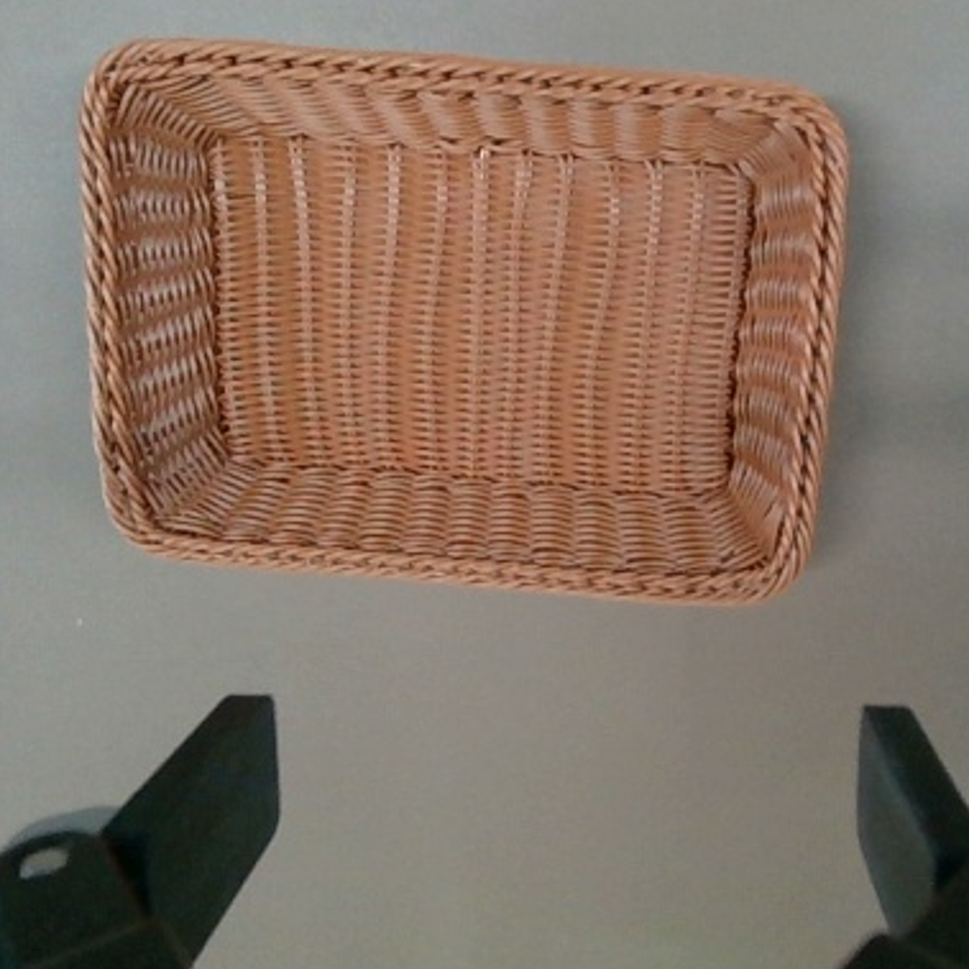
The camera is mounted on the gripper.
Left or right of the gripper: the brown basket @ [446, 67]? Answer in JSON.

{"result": "left"}

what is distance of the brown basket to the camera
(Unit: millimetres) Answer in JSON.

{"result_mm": 434}

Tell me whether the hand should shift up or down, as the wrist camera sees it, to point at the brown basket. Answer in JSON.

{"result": "up"}

